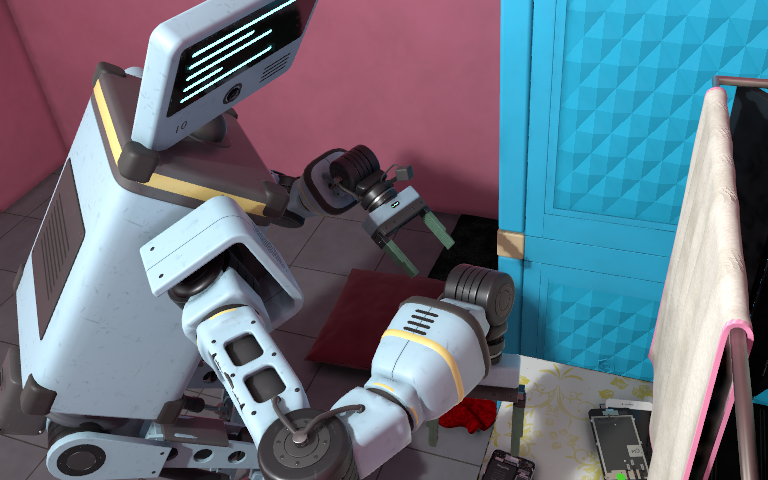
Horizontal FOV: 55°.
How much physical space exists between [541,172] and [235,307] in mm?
745

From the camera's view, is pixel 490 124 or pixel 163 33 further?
pixel 490 124

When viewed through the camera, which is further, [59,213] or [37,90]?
[37,90]

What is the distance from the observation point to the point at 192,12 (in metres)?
0.86

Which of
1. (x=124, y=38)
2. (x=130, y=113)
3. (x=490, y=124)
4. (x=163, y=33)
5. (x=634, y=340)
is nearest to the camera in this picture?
(x=163, y=33)

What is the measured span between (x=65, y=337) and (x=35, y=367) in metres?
0.09

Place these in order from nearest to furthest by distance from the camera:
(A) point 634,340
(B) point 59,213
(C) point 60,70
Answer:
(B) point 59,213
(A) point 634,340
(C) point 60,70

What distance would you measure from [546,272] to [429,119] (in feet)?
3.54

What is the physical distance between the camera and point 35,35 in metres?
2.95

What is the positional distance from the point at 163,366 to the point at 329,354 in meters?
1.02

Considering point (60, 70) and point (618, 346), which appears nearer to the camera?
point (618, 346)

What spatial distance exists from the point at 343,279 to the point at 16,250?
4.290 feet

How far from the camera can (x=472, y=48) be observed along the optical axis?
2.31 metres

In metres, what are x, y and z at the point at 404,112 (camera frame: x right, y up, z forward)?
(0.071, 0.442, 2.547)

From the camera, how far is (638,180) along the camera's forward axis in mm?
1377

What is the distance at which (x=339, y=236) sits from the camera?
2.70 m

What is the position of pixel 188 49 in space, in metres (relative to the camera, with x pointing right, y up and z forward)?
(-0.228, 0.222, 0.855)

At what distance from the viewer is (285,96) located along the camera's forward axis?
8.821 ft

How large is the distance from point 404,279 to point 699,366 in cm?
169.1

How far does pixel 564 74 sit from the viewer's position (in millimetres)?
1302

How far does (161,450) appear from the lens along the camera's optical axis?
1279 mm

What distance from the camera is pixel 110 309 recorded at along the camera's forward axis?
41.67 inches

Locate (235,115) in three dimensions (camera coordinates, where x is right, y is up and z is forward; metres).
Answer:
(-0.263, 0.221, 1.302)
